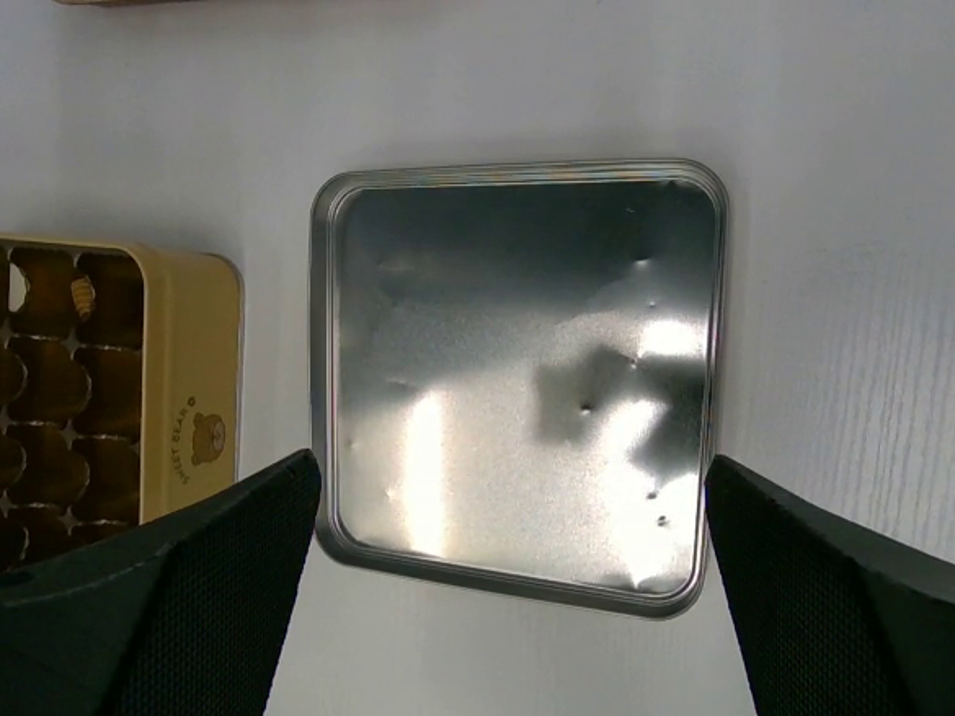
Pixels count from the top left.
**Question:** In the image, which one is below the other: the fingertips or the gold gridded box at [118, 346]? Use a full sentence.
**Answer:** The fingertips appear below the gold gridded box at [118, 346] in the image.

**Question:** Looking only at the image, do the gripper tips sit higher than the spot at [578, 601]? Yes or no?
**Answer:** Yes.

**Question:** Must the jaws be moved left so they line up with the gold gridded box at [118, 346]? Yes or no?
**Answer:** Yes

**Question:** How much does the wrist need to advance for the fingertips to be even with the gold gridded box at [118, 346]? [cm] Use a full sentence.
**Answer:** The approach-axis offset between the TCP and the gold gridded box at [118, 346] is 12.1 cm.

